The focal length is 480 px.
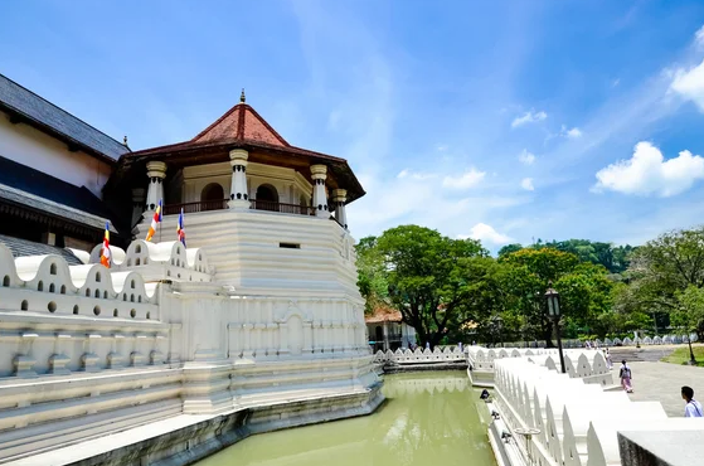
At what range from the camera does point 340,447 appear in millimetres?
11326

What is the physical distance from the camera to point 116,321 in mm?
9580

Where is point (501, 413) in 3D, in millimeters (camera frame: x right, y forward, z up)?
(3545, 11287, -4276)

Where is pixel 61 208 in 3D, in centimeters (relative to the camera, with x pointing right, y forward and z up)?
(-865, 1424, 73)

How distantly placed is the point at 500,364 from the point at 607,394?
345 inches

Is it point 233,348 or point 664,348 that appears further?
point 664,348

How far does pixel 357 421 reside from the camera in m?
14.4

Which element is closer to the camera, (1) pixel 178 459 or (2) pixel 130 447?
(2) pixel 130 447

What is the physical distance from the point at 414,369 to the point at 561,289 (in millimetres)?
15997

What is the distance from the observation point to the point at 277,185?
59.9 ft

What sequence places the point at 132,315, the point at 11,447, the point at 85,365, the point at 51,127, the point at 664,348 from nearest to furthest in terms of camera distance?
the point at 11,447, the point at 85,365, the point at 132,315, the point at 51,127, the point at 664,348

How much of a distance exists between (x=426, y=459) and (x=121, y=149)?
19.4 meters

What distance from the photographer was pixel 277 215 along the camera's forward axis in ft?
53.0

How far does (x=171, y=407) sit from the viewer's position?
11088 millimetres

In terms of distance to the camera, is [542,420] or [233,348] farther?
[233,348]

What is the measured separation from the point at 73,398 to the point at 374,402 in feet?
34.9

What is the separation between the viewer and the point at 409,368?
32029 millimetres

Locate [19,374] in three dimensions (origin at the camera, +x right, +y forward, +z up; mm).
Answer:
(-5113, 7352, -2180)

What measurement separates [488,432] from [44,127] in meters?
16.3

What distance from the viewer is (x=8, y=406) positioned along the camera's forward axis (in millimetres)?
7040

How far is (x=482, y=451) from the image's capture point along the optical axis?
1052cm

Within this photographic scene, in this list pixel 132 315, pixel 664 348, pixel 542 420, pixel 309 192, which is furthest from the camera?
pixel 664 348

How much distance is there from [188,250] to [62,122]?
28.3 feet
